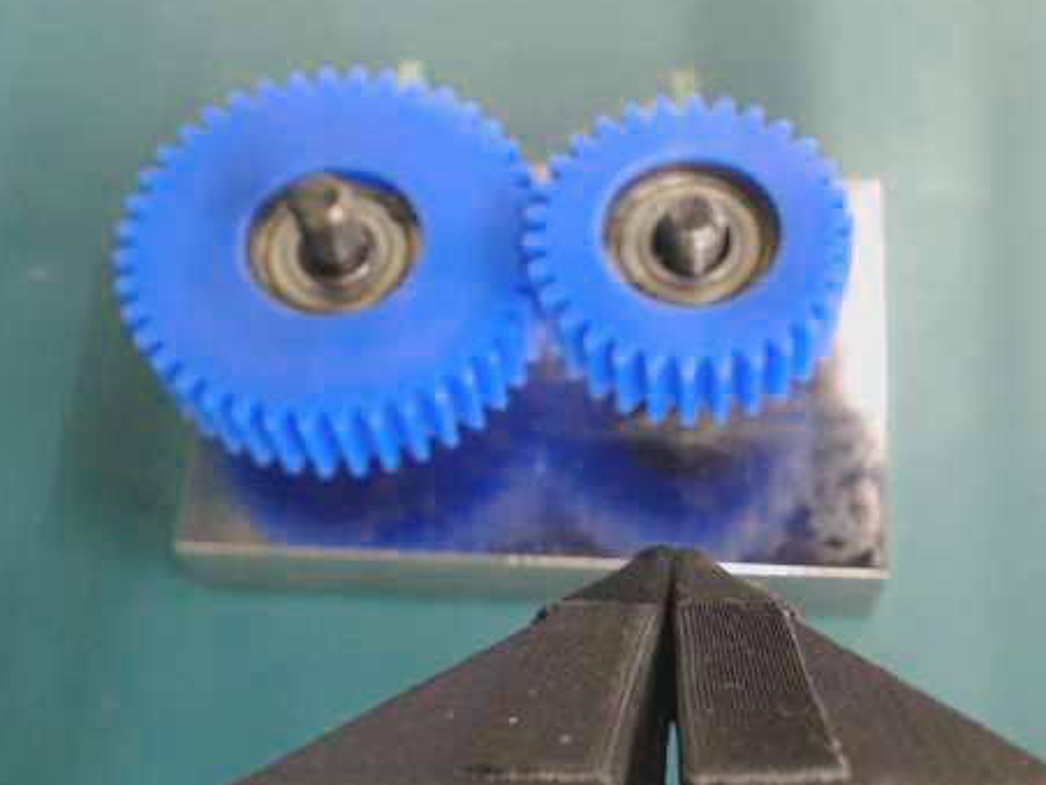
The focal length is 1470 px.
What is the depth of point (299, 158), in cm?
28.6
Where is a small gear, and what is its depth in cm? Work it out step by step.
Position in the image: (591, 276)
Edge pixels: (525, 249), (848, 274)
Span in pixels = √((848 − 525)² + (274 − 249)²) = 324 px
Physical span ≈ 6.0 cm
Depth = focal length × physical span ÷ span in pixels = 1470 × 6.0 ÷ 324 = 27.2 cm
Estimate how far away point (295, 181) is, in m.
0.28
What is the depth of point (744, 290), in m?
0.27
